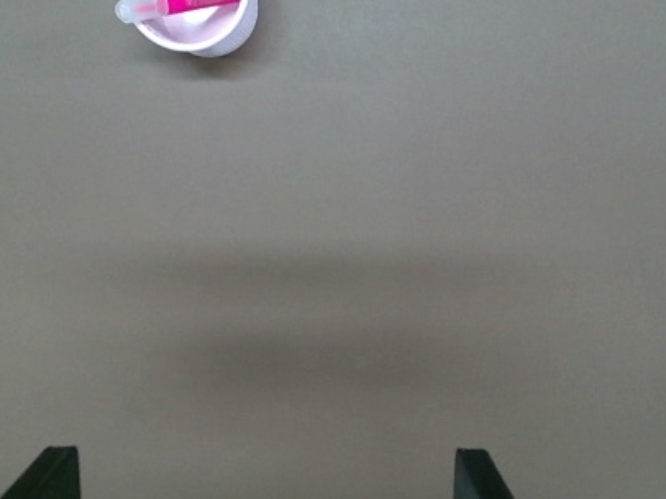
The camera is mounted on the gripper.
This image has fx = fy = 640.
Is the gripper to the left of the pink marker in the image? Return a boolean.
Answer: False
Is the pink marker higher or lower than the gripper's aim point in the wrist camera, and by what distance? Measure in inches.
Answer: Up: 7.2 inches.
After going 20 inches forward, am I still short of the pink marker? Return a boolean.
Answer: False
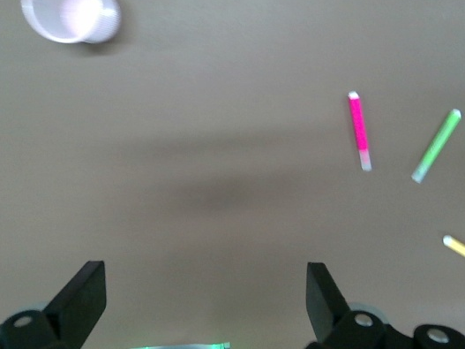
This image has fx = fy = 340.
Is the gripper to the left of the pink marker in the image? Return a boolean.
Answer: True
Is the pink marker higher or lower than the gripper's aim point in the wrist camera, and by what distance? Measure in inches.
Answer: Up: 3.1 inches.
After going 40 inches forward, am I still short of the pink marker? Return a boolean.
Answer: False
